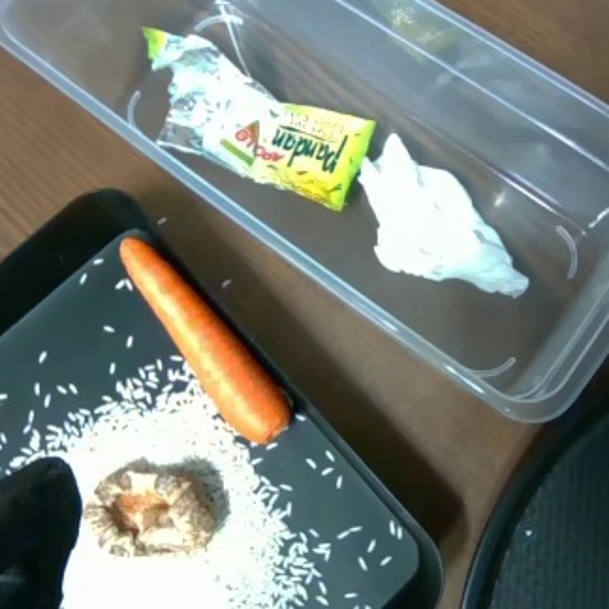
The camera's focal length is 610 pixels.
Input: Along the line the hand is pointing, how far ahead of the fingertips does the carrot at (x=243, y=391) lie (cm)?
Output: Roughly 18.2cm.
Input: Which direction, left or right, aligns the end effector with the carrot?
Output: Hmm, left.
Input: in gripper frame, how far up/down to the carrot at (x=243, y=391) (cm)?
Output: Move the gripper 12.0cm down.
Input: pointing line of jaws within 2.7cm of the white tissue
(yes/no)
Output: no
